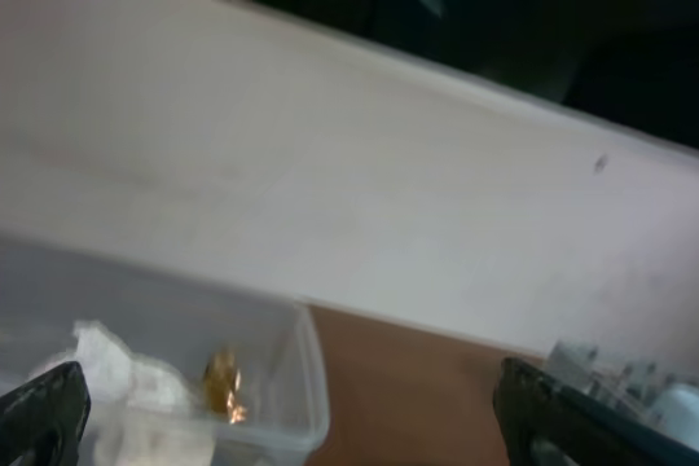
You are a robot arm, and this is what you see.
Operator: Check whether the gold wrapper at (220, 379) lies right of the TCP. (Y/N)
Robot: N
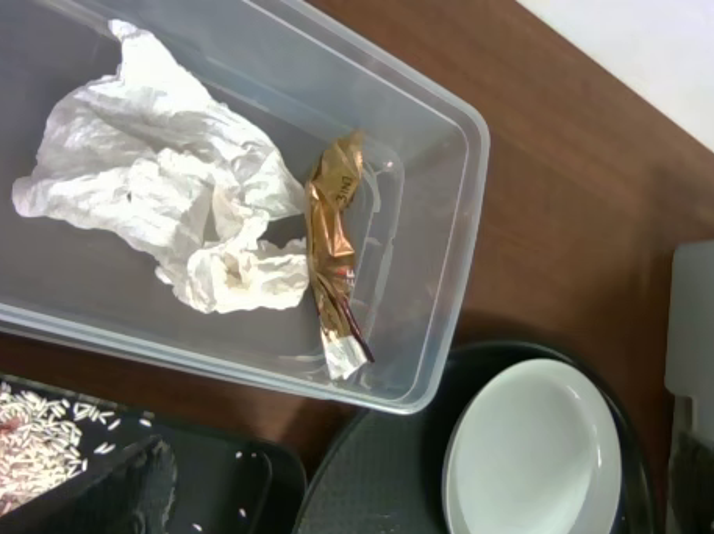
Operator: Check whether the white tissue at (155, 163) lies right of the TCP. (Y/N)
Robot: N
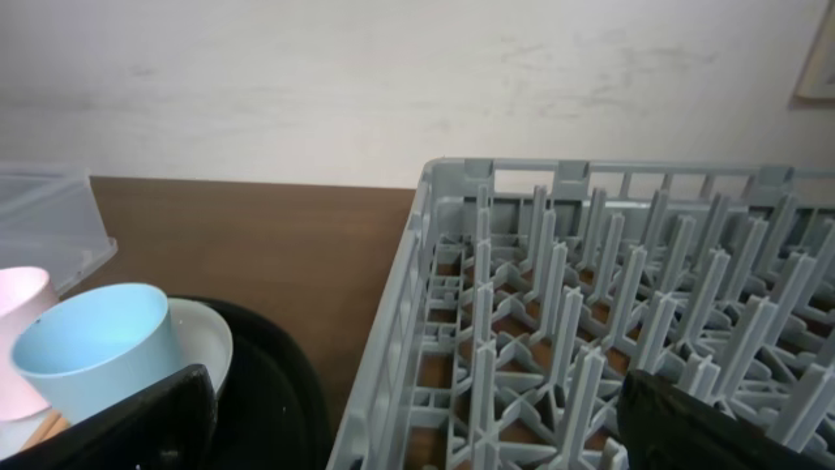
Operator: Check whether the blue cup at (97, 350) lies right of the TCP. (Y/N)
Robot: N
